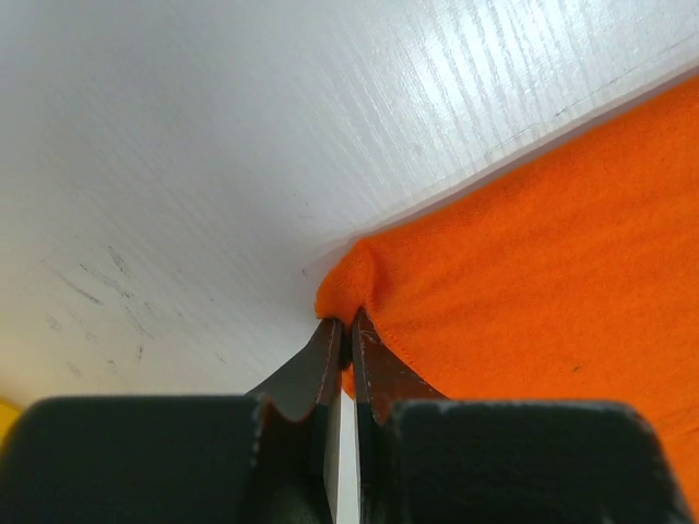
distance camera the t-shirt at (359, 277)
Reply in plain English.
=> The distance between the lens and the t-shirt at (359, 277) is 13.5cm.
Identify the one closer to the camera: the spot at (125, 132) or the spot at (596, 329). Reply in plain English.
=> Comparing the spot at (125, 132) with the spot at (596, 329), the nearer to the camera is the spot at (125, 132).
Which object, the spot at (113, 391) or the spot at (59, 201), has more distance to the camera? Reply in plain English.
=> Comparing the spot at (113, 391) with the spot at (59, 201), the object at greater depth is the spot at (113, 391).
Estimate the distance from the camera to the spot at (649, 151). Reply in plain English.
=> In this image, the depth of the spot at (649, 151) is roughly 11.6cm.
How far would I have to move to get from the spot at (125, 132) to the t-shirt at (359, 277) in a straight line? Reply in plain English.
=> The spot at (125, 132) and the t-shirt at (359, 277) sit about 7.8cm from each other.
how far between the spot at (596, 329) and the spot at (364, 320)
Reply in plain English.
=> The actual distance between the spot at (596, 329) and the spot at (364, 320) is close to 8.4cm.
